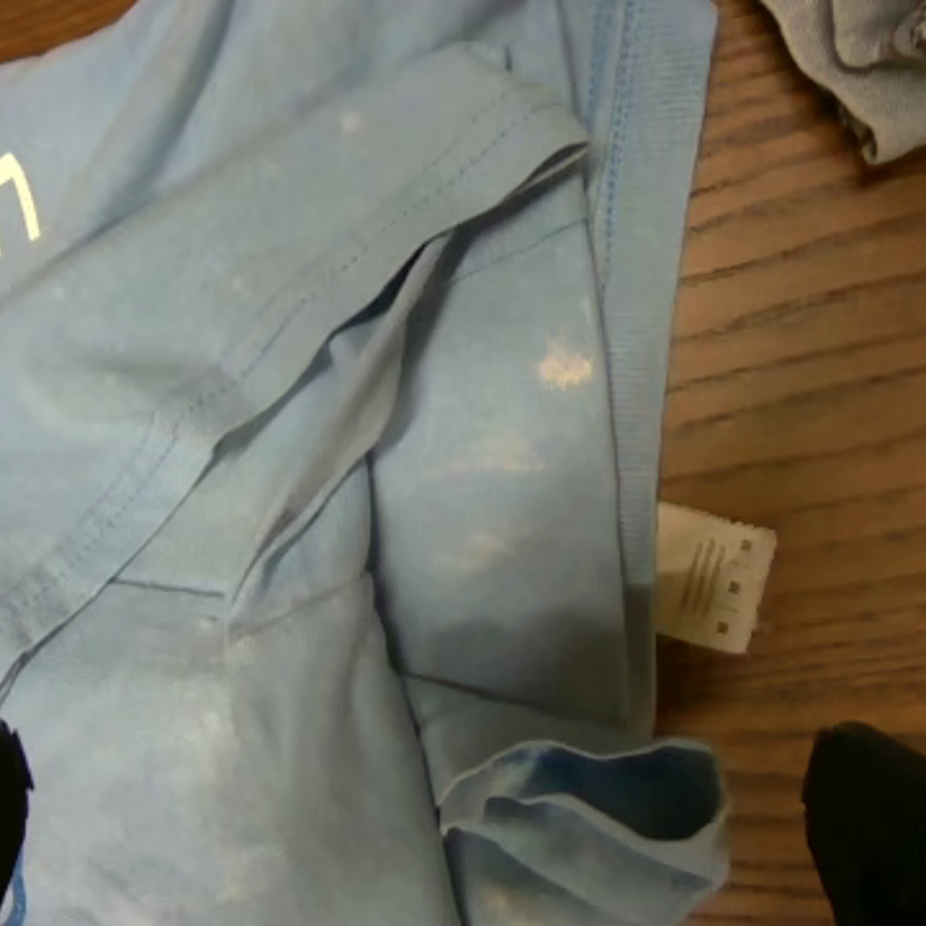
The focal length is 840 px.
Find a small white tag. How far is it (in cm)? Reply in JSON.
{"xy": [716, 551], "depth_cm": 17.0}
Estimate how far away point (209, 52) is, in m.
0.178
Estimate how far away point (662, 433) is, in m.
0.172
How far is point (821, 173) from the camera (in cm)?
16.4
